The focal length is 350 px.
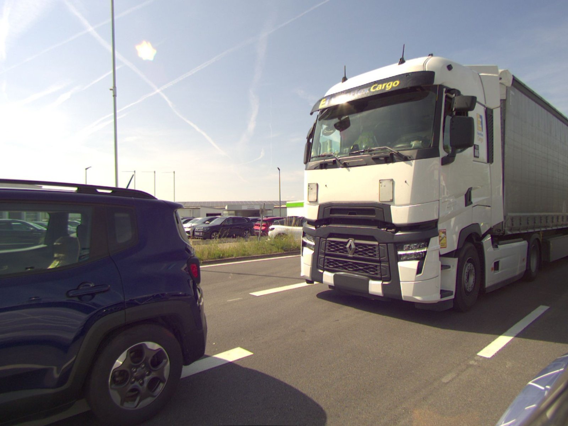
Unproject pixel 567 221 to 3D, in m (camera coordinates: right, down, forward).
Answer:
(7.44, 0.22, 9.92)

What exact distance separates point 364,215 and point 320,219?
0.94 m

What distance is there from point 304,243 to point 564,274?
6914mm

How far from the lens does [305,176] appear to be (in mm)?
6281

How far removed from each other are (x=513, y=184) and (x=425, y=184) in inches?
122

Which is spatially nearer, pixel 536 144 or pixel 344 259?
pixel 344 259

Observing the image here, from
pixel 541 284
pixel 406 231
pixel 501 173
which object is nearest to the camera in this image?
pixel 406 231

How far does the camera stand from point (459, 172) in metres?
5.22

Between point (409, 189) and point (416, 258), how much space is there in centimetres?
91

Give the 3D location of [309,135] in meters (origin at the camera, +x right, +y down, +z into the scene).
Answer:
(0.47, -1.40, 6.61)

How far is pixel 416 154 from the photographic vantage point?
16.0 feet

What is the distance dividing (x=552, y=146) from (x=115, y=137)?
11.1 metres

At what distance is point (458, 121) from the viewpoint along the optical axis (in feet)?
16.1

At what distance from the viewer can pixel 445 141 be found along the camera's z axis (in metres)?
5.59

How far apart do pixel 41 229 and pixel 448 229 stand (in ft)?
15.7

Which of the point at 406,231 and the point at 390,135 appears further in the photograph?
the point at 390,135

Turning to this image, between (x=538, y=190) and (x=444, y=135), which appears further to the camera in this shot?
(x=538, y=190)

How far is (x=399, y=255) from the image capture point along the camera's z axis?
16.5ft

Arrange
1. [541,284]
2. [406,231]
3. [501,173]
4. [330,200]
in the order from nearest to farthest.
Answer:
1. [406,231]
2. [330,200]
3. [501,173]
4. [541,284]

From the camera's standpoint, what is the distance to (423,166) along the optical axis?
4860 millimetres

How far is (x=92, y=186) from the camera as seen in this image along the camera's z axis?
2.42 metres

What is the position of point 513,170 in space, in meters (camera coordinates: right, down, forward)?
(4.28, -0.76, 6.93)

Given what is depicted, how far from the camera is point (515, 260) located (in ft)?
22.7
